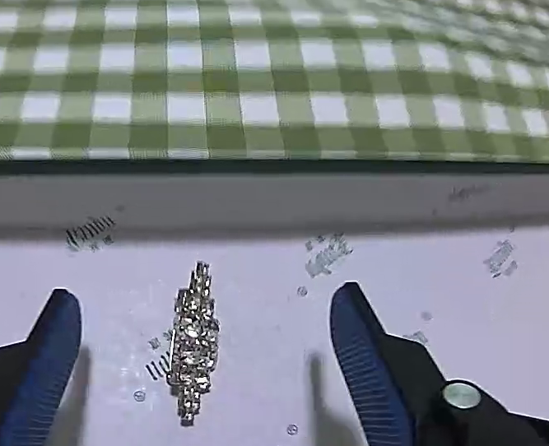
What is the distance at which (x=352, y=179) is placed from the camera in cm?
15.4

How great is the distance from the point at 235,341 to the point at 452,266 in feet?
0.277

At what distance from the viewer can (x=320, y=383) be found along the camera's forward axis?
147 millimetres

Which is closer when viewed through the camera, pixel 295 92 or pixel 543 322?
pixel 543 322

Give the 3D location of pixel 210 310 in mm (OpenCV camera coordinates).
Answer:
(-19, 27, 151)

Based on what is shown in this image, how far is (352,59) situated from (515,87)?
0.308ft

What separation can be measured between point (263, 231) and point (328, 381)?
0.053 m

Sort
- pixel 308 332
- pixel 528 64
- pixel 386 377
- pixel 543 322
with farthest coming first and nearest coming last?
pixel 528 64 > pixel 543 322 > pixel 308 332 > pixel 386 377

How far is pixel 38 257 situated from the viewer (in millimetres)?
146

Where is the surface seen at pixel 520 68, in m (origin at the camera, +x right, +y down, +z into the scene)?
(0.136, -0.079, 0.243)

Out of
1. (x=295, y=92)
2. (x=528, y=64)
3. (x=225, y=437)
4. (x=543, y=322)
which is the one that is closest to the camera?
(x=225, y=437)

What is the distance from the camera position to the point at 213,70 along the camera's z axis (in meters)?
0.203

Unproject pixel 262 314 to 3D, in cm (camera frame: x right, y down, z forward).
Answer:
(-0.3, 2.8, 15.4)

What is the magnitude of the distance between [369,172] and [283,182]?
2.7 centimetres

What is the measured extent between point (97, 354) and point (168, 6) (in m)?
0.166

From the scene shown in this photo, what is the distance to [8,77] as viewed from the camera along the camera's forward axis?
0.599 ft

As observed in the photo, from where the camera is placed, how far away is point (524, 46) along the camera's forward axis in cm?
27.4

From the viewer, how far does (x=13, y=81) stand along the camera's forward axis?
18.2 cm

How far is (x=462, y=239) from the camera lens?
7.28 inches

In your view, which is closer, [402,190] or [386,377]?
[386,377]

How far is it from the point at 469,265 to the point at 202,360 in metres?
0.104

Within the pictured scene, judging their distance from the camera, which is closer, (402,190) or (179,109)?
(402,190)

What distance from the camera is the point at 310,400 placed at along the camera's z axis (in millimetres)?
144
